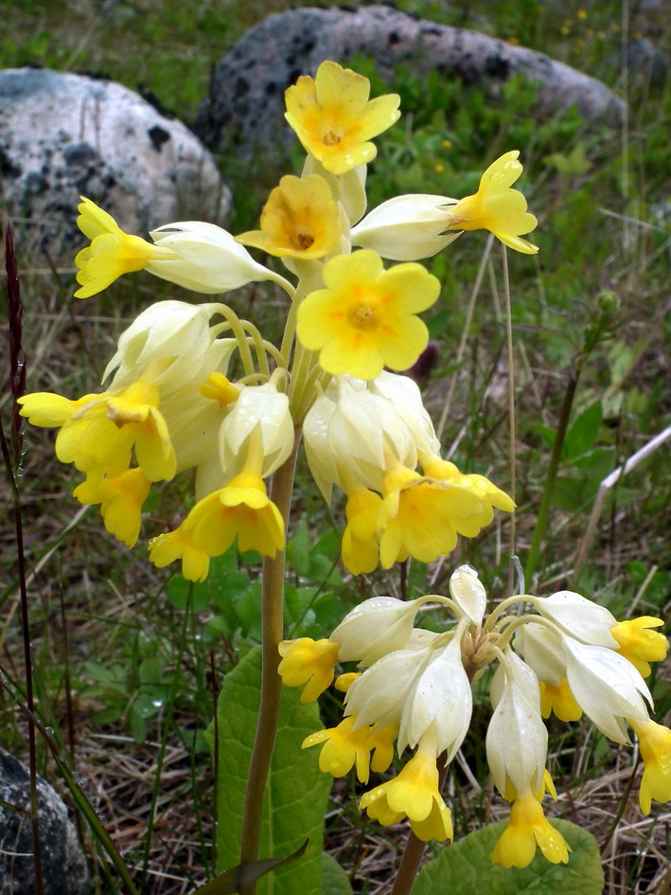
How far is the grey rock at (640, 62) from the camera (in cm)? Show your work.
Endpoints: (626, 44), (666, 80)
Physical size: about 3.4 cm
Size in pixels = sqrt((666 - 626)^2 + (80 - 44)^2) = 54 px
Focal length: about 1250 px
Distance = focal length * physical size / size in pixels = 1250 * 3.4 / 54 = 78.7 cm
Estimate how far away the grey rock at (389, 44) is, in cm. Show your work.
Endpoints: (197, 130), (618, 97)
Physical size: about 22.5 cm
Size in pixels = sqrt((618 - 197)^2 + (130 - 97)^2) = 422 px
Distance = focal length * physical size / size in pixels = 1250 * 22.5 / 422 = 66.6 cm
